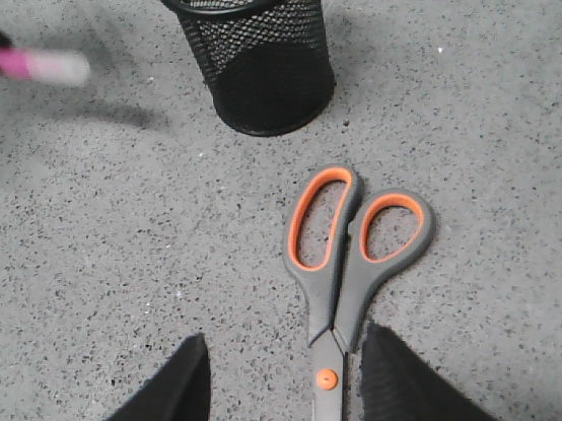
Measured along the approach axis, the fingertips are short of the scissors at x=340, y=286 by 13.2 centimetres.
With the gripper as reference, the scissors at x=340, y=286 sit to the right.
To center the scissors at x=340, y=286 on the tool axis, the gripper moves 2.8 centimetres right and 4.6 centimetres down.
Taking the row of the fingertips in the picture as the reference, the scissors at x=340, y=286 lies above it.
